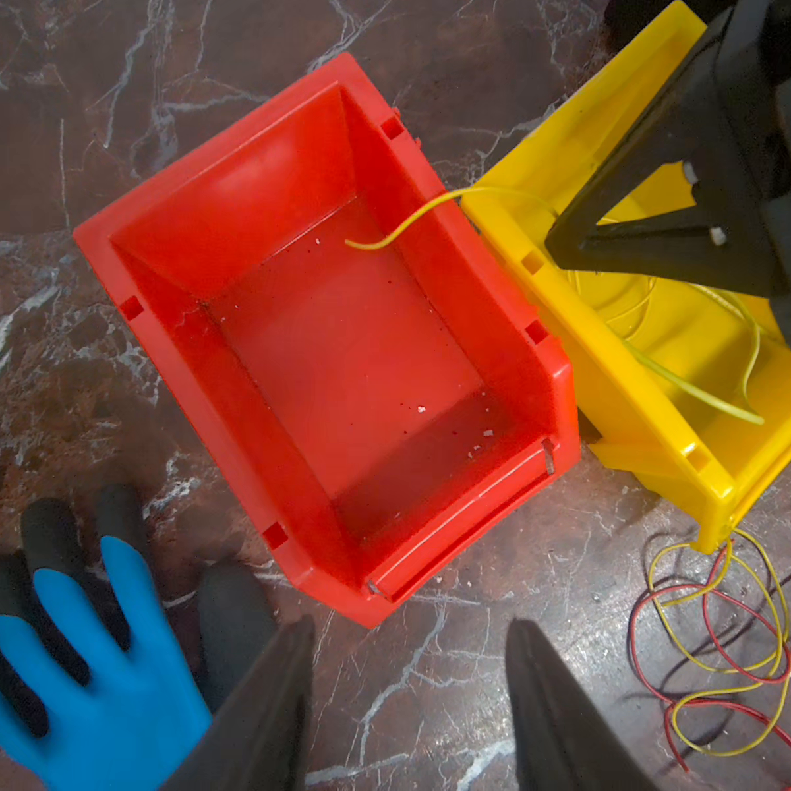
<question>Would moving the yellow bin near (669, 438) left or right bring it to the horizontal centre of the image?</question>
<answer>left</answer>
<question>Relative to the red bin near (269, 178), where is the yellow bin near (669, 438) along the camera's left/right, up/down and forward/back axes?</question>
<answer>right 15.2 centimetres, down 9.9 centimetres, back 2.4 centimetres</answer>
